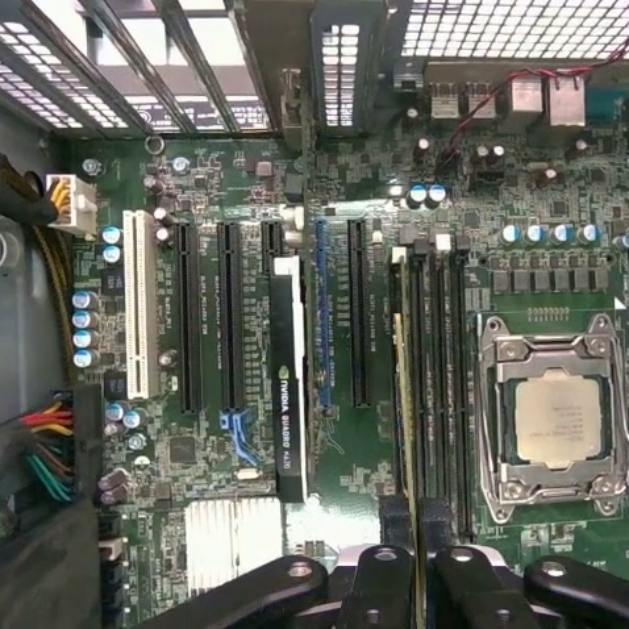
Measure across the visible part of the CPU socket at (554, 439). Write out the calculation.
Real size ≈ 8.3 cm
Edge pixels: (547, 334), (559, 501)
Size in pixels = √((559 − 547)² + (501 − 334)²) = 167 px
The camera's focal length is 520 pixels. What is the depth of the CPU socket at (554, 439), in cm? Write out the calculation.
Depth = focal length × real size ÷ size in pixels = 520 × 8.3 ÷ 167 = 25.8 cm
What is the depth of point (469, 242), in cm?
24.3
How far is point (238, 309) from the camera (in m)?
0.25
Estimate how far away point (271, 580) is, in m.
0.10
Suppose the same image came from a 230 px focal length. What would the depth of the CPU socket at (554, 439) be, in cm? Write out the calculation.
Depth = focal length × real size ÷ size in pixels = 230 × 8.3 ÷ 167 = 11.4 cm
